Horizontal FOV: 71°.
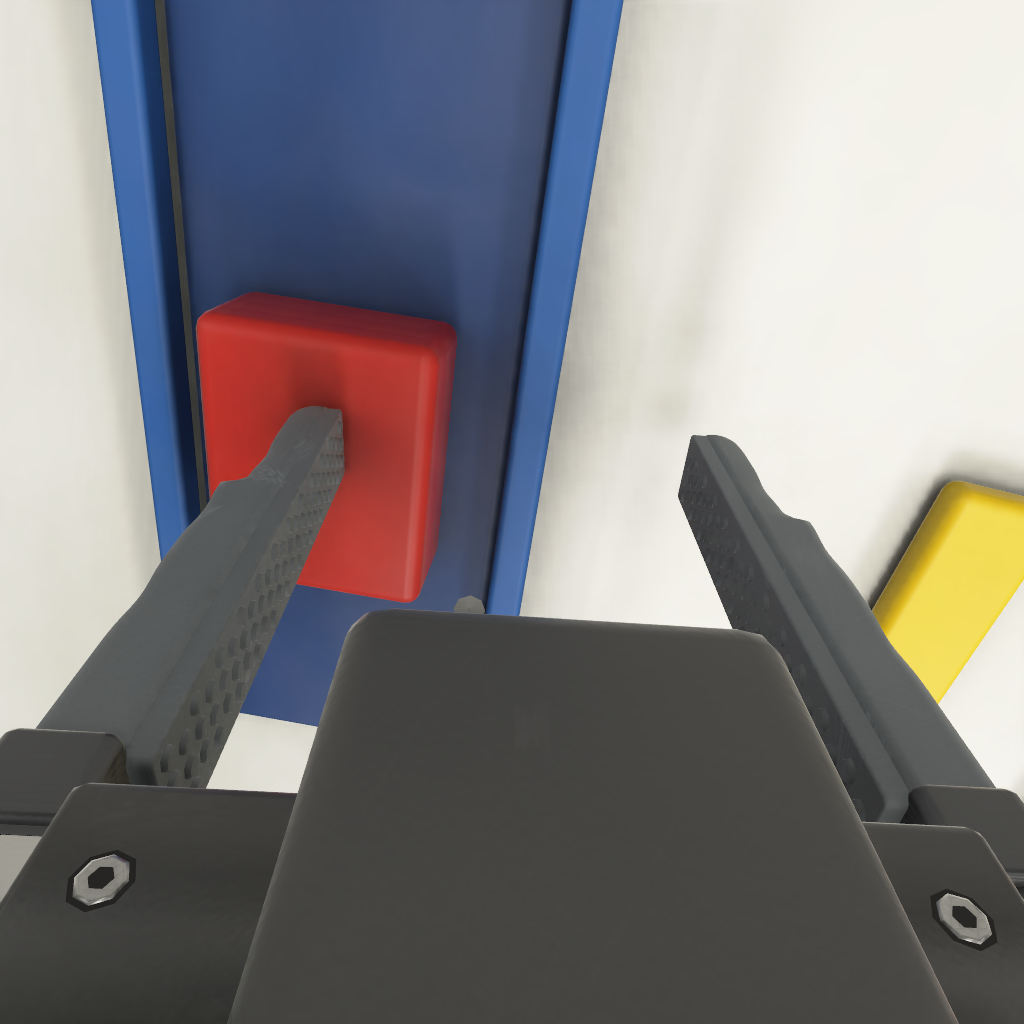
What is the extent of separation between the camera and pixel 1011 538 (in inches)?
7.49

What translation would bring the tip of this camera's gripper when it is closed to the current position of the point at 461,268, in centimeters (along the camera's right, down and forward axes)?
(-1.3, -4.6, 0.7)

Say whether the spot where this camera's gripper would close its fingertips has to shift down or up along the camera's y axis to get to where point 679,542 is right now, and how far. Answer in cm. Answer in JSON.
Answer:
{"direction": "down", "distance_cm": 2.3}

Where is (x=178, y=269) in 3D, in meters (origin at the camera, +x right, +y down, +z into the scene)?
(-0.085, -0.062, 0.181)

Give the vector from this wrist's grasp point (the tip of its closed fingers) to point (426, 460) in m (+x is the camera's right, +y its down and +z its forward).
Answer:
(-0.021, 0.002, 0.001)

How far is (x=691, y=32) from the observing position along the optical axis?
0.156m

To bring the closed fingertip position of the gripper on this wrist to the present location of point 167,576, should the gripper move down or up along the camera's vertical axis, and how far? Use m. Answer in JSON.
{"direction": "down", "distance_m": 0.023}

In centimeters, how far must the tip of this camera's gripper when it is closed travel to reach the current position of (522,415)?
1.6

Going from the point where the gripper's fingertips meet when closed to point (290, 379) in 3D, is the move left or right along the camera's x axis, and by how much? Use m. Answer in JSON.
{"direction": "left", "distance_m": 0.051}

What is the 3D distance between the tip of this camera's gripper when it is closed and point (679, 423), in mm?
56

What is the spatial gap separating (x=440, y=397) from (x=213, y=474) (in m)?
0.060

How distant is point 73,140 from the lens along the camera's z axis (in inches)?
7.08

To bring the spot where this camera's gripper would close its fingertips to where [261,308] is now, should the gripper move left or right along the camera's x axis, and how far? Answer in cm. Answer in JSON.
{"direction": "left", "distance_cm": 5.9}

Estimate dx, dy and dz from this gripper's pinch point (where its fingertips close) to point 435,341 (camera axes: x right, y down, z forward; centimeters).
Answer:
(-1.8, -2.5, -0.5)

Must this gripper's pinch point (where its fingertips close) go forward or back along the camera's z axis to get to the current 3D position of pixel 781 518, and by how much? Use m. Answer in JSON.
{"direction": "back", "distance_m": 0.037}

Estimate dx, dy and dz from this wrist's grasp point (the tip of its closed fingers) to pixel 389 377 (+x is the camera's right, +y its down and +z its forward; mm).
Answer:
(-28, -16, -10)

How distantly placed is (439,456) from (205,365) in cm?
5.8

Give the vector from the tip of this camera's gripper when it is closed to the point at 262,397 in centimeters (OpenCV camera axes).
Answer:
(-5.8, -1.3, -0.4)

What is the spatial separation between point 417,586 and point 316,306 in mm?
75

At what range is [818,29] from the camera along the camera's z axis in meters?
0.153
